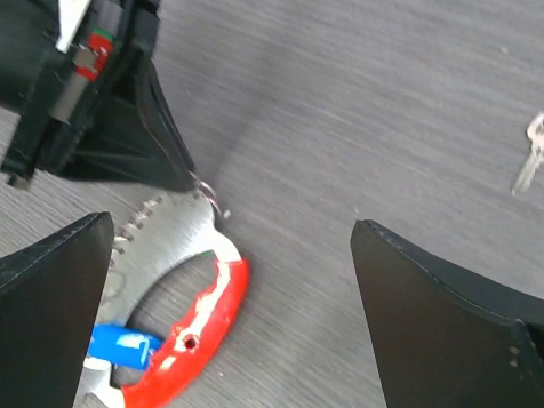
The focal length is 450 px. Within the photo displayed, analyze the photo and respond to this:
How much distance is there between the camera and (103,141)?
0.219 m

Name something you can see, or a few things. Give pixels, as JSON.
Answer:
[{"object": "keyring", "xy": [214, 200]}]

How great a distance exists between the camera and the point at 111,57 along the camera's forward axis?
158 mm

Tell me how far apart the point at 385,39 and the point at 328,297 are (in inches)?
6.92

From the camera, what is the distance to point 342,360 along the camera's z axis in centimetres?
25.8

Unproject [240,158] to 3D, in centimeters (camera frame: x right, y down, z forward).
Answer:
(-2.1, -3.1, 29.9)

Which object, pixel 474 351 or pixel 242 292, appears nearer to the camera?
pixel 474 351

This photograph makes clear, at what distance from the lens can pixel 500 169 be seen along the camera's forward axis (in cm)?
27.0

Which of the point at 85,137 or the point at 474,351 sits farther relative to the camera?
the point at 85,137

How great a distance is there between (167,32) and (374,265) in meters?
0.277

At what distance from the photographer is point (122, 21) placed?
0.160 metres

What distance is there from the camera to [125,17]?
0.531 ft

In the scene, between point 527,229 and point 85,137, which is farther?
point 527,229

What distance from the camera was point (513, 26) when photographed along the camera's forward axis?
0.953 ft

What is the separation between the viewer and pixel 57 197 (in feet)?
1.035

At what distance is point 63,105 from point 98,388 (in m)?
0.187

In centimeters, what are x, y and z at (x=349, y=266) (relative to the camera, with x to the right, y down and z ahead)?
(4.5, 3.7, 27.0)
